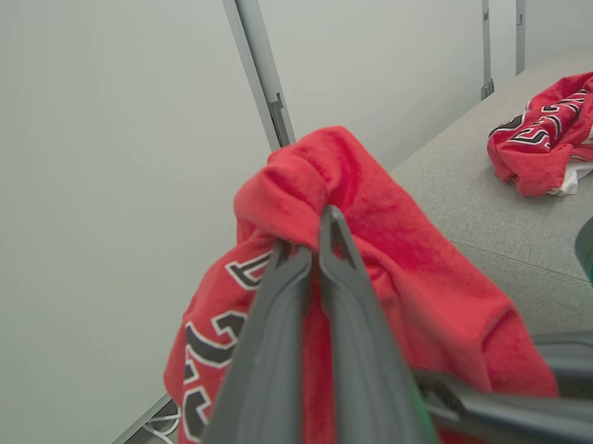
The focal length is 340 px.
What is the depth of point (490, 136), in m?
0.466
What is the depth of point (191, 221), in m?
0.631
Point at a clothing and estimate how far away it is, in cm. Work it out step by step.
Position in the image: (574, 120)
Opposite edges: (543, 91), (586, 173)
Size in pixels = √((586 − 543)² + (173 − 91)²) = 93 px
Physical size ≈ 12.4 cm
Distance = focal length × physical size ÷ size in pixels = 340 × 12.4 ÷ 93 = 45.3 cm
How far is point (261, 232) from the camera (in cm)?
9.6
